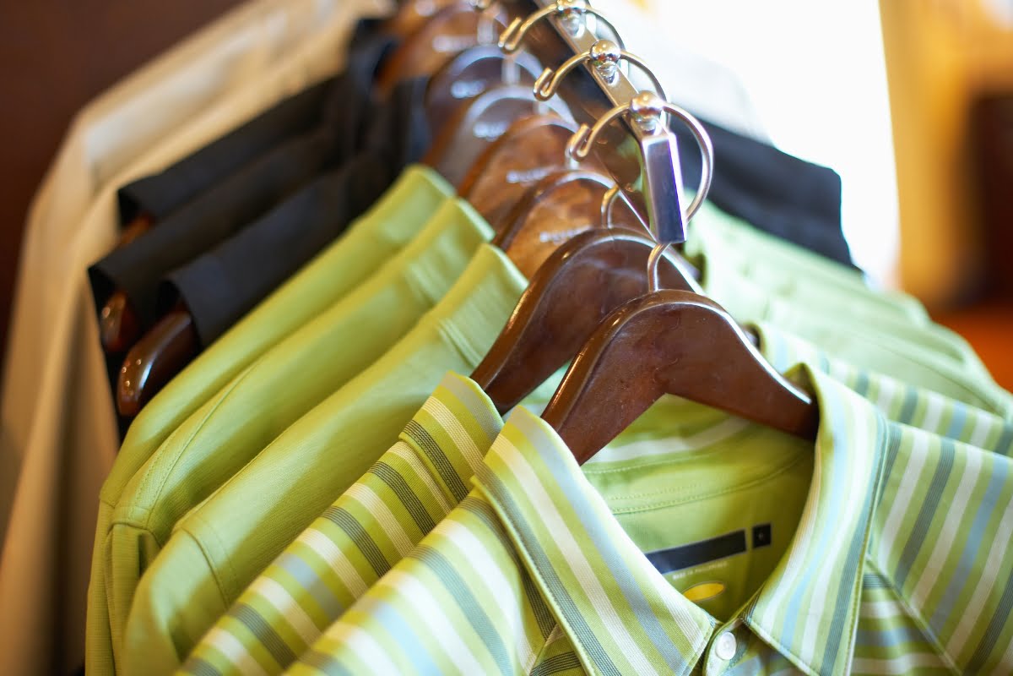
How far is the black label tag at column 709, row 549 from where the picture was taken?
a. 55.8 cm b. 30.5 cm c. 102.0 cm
a.
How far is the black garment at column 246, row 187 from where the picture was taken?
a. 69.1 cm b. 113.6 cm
a.
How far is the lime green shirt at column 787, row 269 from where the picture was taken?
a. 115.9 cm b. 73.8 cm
b.
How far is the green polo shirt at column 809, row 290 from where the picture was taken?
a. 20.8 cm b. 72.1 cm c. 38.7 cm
b.
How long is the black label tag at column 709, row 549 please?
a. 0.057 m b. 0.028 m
a.
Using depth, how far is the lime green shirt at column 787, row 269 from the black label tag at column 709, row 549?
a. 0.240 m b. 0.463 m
a.
